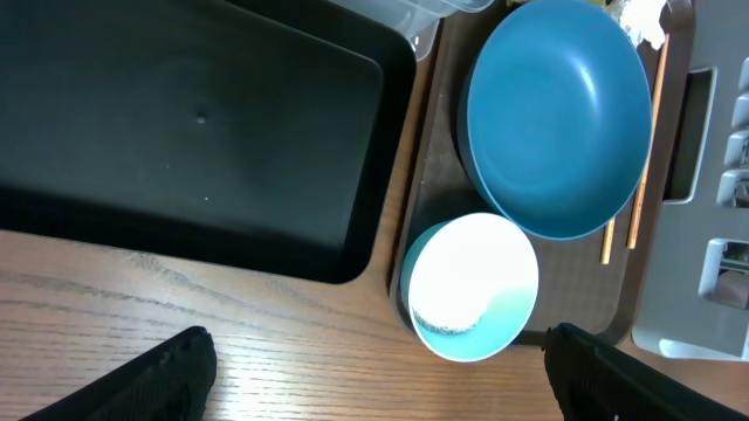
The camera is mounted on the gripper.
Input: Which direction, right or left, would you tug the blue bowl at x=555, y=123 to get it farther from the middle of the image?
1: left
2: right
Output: 2
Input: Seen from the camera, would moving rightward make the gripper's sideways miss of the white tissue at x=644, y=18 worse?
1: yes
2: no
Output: 2
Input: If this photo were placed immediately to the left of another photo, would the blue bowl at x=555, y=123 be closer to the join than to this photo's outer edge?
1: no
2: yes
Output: 2
